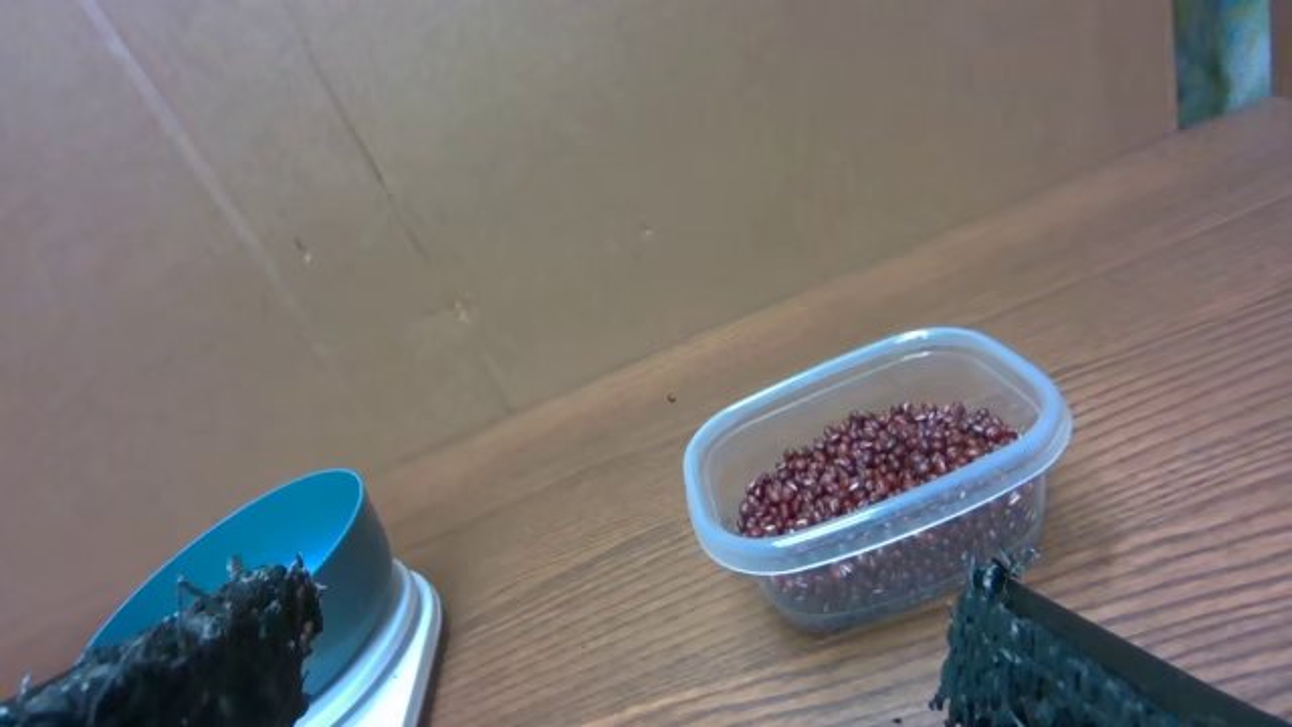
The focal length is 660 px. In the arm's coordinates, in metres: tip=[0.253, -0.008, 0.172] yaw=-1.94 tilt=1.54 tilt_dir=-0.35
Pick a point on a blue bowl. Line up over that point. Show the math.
Blue bowl: at (315, 522)
Spot straight below the gripper: below the image
Error right in the image ≈ -0.286 m
Error up in the image ≈ 0.267 m
Image right, in the arm's axes = (cos(yaw), sin(yaw)) = (cos(-1.94), sin(-1.94)) = (-0.361, -0.933)
Image up, in the arm's axes = (-sin(yaw), cos(yaw)) = (0.933, -0.361)
Move = error right · image right + error up · image up = -0.286 · (-0.361, -0.933) + 0.267 · (0.933, -0.361) = (0.352, 0.170) m
Goal = tip + move = (0.253, -0.008) + (0.352, 0.170) = (0.605, 0.162) m
Distance to move = √(0.352² + 0.170²) = 0.391 m
Lined up before moving (within 0.02 m)? 0.391 ≥ 0.02, so no
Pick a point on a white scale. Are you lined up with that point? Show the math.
White scale: at (374, 695)
Spot straight below the gripper: below the image
Error right in the image ≈ -0.228 m
Error up in the image ≈ 0.159 m
Image right, in the arm's axes = (cos(yaw), sin(yaw)) = (cos(-1.94), sin(-1.94)) = (-0.361, -0.933)
Image up, in the arm's axes = (-sin(yaw), cos(yaw)) = (0.933, -0.361)
Move = error right · image right + error up · image up = -0.228 · (-0.361, -0.933) + 0.159 · (0.933, -0.361) = (0.231, 0.155) m
Goal = tip + move = (0.253, -0.008) + (0.231, 0.155) = (0.484, 0.147) m
Distance to move = √(0.231² + 0.155²) = 0.278 m
Lined up (within 0.02 m)? 0.278 ≥ 0.02, so no
